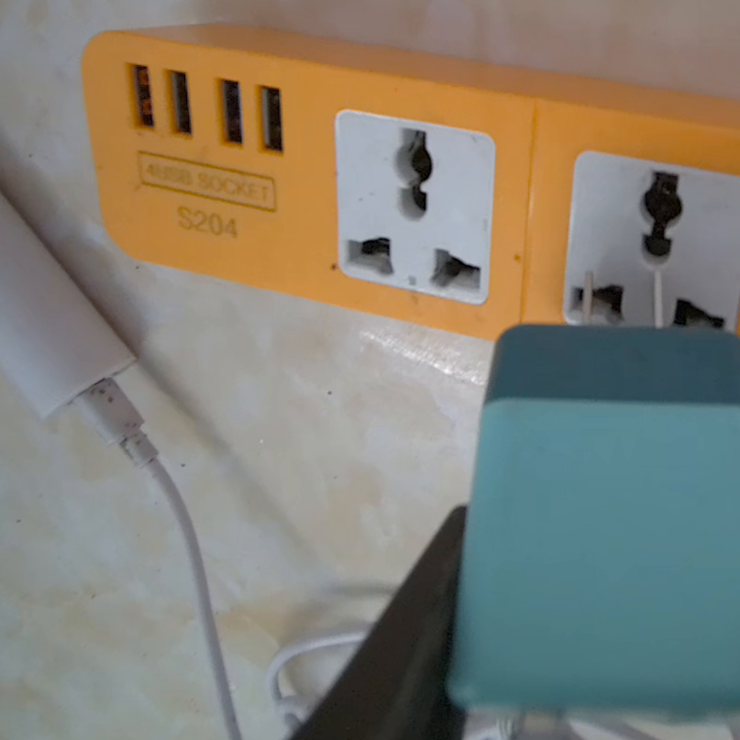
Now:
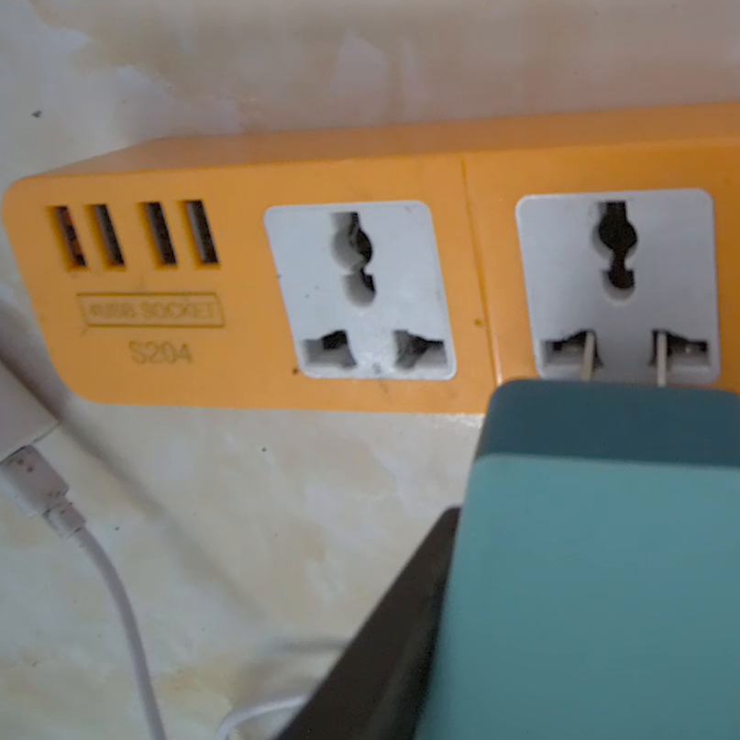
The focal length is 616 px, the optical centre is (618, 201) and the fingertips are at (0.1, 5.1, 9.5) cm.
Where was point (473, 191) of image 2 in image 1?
[539, 136]
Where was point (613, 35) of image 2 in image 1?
out of view
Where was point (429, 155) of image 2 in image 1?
[505, 94]
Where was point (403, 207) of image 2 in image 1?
[470, 137]
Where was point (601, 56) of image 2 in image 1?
[680, 18]
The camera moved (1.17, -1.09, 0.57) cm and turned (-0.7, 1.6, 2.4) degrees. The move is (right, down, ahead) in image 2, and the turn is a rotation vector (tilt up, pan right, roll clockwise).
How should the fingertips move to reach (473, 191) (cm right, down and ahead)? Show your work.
Match in image 1: (539, 136)
Lens distortion: small
Without the rotation = (539, 136) rotated by (0.7, -1.6, -2.4) degrees = (519, 132)
Parallax in y = 132 - 191 = -59 px
Pixels from centre = 132 - 201 = -69 px
Depth = (focal length × move down - pixels from centre × move ahead) / parallax = (616 × (-1.09) - (-69) × 0.57) / (-59) = (-671.44 - (-39.33)) / (-59) = -632.11 / (-59) = 10.7 cm
Right of the camera = (x - centre x) × depth / focal length = (473 - 618) × 10.7 / 616 = -2.5 cm
Down from the camera = (y - centre y) × depth / focal length = (191 - 201) × 10.7 / 616 = -0.2 cm
From the fingertips = (right, down, depth) - fingertips = (-2.5, -0.2, 10.7) - (0.1, 5.1, 9.5) = (-2.6, -5.3, 1.2) cm
Between the fingers? no
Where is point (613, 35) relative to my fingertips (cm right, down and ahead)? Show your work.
Match in image 1: out of view, so can't triangulate
Depth ≈ 12.4 cm
Right of the camera ≈ -0.1 cm
Down from the camera ≈ -3.1 cm
From the fingertips = (right, down, depth) - fingertips = (-0.1, -3.1, 12.4) - (0.1, 5.1, 9.5) = (-0.2, -8.2, 2.9) cm
Between the fingers? no
